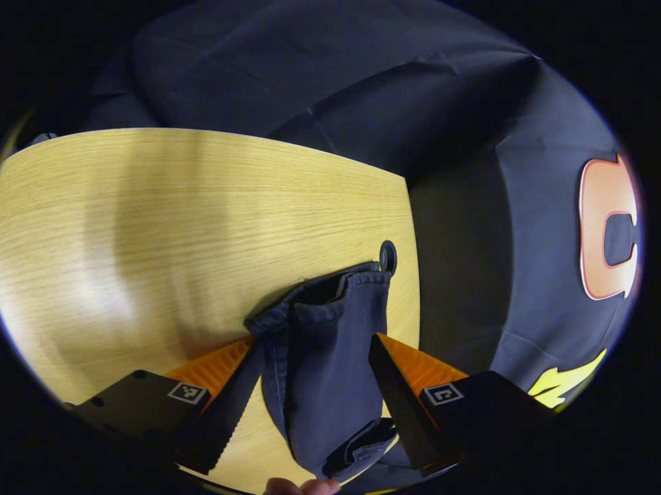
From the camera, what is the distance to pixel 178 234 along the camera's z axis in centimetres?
11.3

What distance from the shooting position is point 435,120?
13.44 inches

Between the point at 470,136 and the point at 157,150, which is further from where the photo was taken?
the point at 470,136

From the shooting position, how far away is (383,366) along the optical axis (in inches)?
4.39

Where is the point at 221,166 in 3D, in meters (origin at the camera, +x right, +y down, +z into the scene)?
(-0.081, -0.069, 0.140)

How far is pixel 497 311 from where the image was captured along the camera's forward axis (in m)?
0.311

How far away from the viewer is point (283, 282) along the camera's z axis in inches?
6.90

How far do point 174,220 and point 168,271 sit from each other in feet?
0.118

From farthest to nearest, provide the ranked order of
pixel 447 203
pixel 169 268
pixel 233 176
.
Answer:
pixel 447 203, pixel 233 176, pixel 169 268

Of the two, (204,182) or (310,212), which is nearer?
(204,182)

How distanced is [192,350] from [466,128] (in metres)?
0.529

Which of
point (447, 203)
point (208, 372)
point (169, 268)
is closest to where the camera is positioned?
point (208, 372)

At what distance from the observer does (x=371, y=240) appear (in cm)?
29.8

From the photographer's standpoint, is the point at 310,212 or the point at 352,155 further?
the point at 352,155

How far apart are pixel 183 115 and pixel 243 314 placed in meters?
0.526

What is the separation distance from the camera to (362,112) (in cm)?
38.2

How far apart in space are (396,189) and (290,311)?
341 millimetres

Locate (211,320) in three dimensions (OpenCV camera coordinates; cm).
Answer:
(-7.9, 5.5, 12.4)

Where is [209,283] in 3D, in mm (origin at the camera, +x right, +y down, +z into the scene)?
(-79, 27, 127)

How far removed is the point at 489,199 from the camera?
0.306 metres

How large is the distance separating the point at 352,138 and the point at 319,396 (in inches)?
20.68

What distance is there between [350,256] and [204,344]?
0.185 m

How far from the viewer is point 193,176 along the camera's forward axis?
0.398ft
